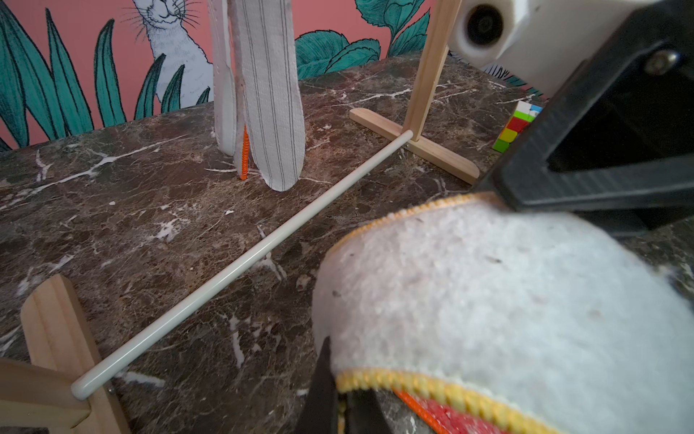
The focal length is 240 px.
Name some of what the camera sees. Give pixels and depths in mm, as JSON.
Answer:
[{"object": "hanging insoles", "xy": [274, 113], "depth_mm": 209}]

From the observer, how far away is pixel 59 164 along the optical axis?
0.319 metres

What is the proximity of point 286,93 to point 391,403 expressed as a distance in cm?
23.5

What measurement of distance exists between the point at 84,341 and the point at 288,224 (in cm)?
17.5

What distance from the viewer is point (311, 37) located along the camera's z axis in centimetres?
52.4

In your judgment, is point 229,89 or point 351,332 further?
point 229,89

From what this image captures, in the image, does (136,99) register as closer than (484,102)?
Yes

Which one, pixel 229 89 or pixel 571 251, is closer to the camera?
pixel 571 251

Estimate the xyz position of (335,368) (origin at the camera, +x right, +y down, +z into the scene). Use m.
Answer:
(-0.001, 0.041, 0.067)

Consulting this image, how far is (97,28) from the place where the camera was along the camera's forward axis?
335 mm

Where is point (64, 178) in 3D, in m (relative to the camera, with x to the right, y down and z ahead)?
(-0.345, -0.037, 0.304)

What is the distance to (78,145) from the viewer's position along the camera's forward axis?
1.128 feet

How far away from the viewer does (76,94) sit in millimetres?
360

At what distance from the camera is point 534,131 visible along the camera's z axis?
0.073 m

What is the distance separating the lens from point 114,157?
1.089ft

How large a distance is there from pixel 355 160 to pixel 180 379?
29.2cm

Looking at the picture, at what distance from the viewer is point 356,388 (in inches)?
2.47

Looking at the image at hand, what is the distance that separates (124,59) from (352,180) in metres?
0.394
